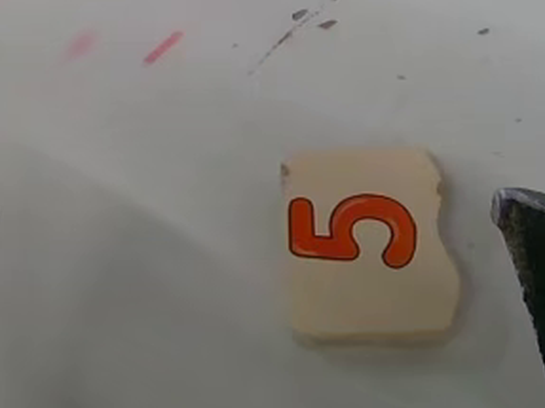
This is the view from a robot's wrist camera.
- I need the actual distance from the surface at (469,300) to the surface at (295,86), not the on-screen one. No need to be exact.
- It's about 5 centimeters.
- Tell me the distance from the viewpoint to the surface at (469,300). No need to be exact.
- Roughly 12 centimeters.
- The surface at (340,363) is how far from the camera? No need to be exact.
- Around 12 centimeters.
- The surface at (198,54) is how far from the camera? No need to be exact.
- 16 centimeters from the camera.
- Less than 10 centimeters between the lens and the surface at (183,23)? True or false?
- False
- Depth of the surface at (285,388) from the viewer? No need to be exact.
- It's about 11 centimeters away.
